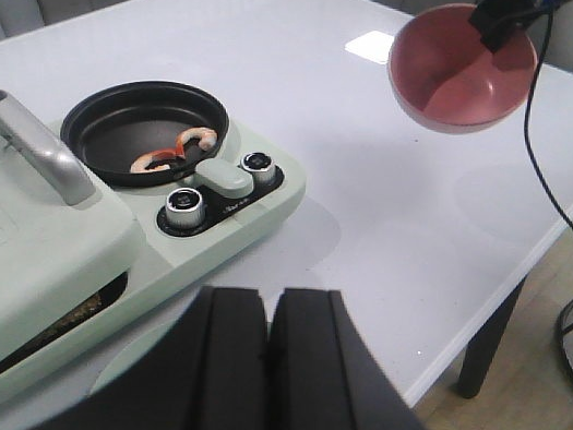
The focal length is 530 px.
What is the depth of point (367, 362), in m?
0.09
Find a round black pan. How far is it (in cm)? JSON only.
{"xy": [133, 119], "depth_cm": 59.7}
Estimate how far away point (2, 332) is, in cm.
34.4
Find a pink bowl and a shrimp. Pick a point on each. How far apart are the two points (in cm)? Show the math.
Pink bowl: pixel (449, 81), depth ≈ 54.8 cm
Shrimp: pixel (209, 136), depth ≈ 55.2 cm
Gap in the image plane ≈ 25.2 cm
Depth gap = 55.2 - 54.8 = 0.4 cm
Total distance = sqrt(gap in the image plane^2 + depth gap^2) = sqrt(25.2^2 + 0.4^2) = 25.2 cm
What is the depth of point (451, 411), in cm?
124.9
